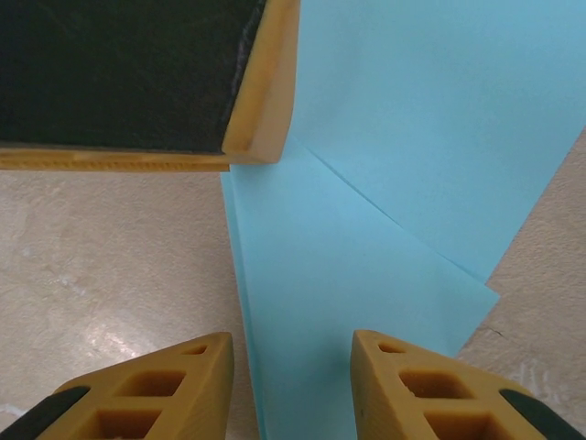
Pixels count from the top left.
The real-world distance between pixel [420, 102] and pixel [461, 275] is approximately 5.4 cm.
The z-distance from the camera to pixel [462, 276] is 10.5 cm.
In camera coordinates, pixel [325, 283] has a depth of 10.8 cm.
